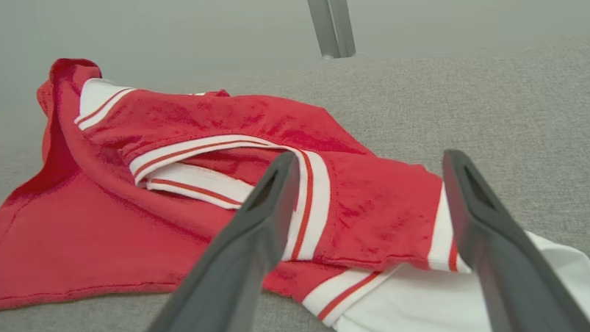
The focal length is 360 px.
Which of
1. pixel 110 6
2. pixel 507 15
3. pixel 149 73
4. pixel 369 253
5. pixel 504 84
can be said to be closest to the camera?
pixel 369 253

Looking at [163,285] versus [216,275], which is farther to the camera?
[163,285]

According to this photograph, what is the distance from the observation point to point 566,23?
0.555 m

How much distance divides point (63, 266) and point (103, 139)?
0.090 meters

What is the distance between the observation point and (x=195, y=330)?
0.065 m

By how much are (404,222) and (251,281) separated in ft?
0.405

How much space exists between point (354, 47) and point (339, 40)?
3.2cm

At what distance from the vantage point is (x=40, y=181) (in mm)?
345

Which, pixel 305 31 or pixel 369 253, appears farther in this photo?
pixel 305 31

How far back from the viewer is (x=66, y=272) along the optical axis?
10.52 inches

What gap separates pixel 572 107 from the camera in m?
0.245

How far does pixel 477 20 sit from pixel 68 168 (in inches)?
25.20

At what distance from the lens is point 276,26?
0.728 meters

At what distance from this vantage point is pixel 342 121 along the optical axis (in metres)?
0.308

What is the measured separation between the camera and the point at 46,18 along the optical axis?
869 mm

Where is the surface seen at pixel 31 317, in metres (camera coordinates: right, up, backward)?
(-0.160, -0.092, -0.255)

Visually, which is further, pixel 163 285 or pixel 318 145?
pixel 318 145

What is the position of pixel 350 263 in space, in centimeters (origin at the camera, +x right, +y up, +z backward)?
(2.9, -5.1, -19.2)

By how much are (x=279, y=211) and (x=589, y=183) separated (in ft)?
0.682

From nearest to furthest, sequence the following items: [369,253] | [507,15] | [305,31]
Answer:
[369,253], [507,15], [305,31]

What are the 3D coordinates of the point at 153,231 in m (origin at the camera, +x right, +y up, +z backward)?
(-0.093, -0.043, -0.270)

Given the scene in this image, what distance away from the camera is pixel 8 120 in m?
0.537

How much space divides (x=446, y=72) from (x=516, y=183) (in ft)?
0.526
